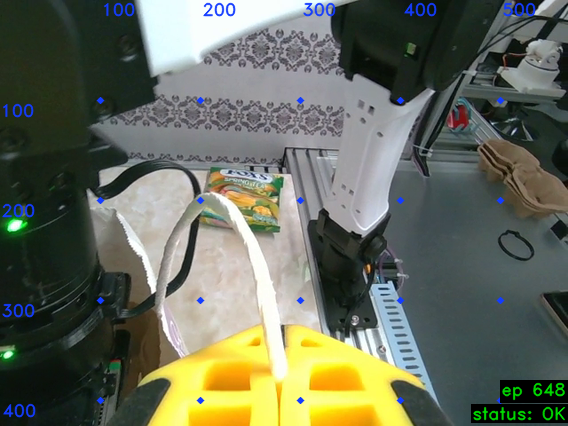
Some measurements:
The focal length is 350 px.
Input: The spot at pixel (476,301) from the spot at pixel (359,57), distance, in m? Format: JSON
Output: {"value_m": 0.448}
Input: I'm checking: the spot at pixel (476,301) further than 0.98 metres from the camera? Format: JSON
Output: {"value": false}
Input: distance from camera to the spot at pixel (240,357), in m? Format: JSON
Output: {"value_m": 0.073}
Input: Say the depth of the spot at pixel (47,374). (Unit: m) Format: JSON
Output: {"value_m": 0.141}
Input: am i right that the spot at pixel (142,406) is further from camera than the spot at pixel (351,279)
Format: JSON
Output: {"value": false}
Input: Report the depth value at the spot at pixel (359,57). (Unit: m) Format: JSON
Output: {"value_m": 0.262}
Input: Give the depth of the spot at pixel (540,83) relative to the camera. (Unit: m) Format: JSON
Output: {"value_m": 1.132}
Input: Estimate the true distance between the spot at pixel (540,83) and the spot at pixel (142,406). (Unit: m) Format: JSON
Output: {"value_m": 1.468}
